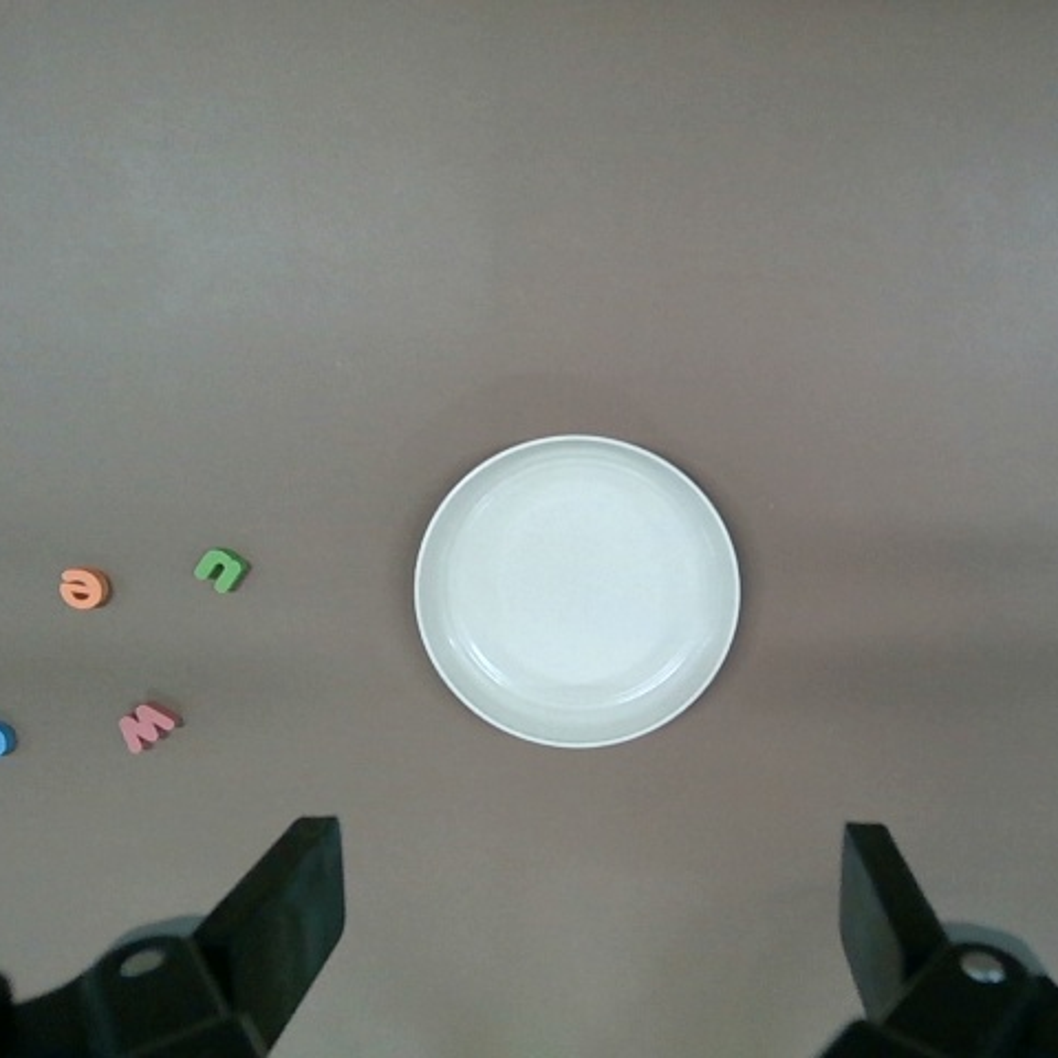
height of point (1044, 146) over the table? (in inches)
0.0 inches
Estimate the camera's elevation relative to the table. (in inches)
20.8 inches
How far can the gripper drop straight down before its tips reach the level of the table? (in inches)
14.9 inches
